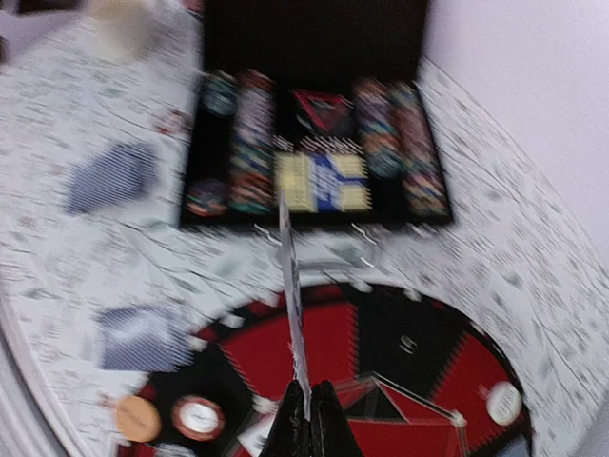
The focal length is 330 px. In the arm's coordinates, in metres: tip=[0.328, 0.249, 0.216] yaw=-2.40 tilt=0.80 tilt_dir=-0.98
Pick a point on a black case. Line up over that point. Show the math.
Black case: pixel (314, 45)
Spot straight below the gripper: (276, 358)
Error right in the picture ≈ 0.040 m
Error up in the picture ≈ 0.359 m
Picture right, in the arm's axes = (cos(yaw), sin(yaw)) = (cos(-2.40), sin(-2.40)) = (-0.737, -0.675)
Picture up, in the arm's axes = (-sin(yaw), cos(yaw)) = (0.675, -0.737)
Move = error right · picture right + error up · picture up = 0.040 · (-0.737, -0.675) + 0.359 · (0.675, -0.737) = (0.213, -0.292) m
Target = tip + move = (0.328, 0.249) + (0.213, -0.292) = (0.541, -0.043) m
Length of the move = √(0.213² + (-0.292)²) = 0.361 m
Lined up to begin with (within 0.02 m)? 0.361 ≥ 0.02, so no
